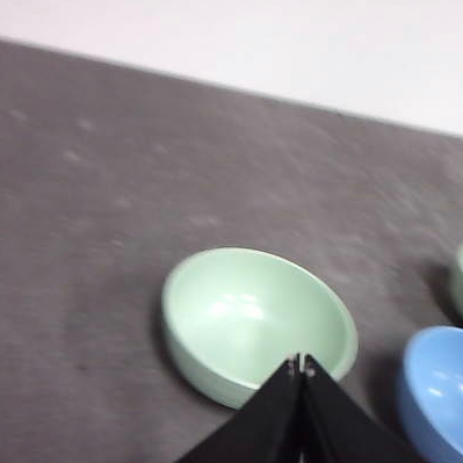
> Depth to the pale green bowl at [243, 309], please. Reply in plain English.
Looks like 422 mm.
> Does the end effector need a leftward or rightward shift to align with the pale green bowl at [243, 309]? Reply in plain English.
Should be left.
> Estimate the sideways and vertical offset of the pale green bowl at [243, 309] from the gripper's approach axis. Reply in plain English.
The gripper should go 45 mm to the left and 108 mm down.
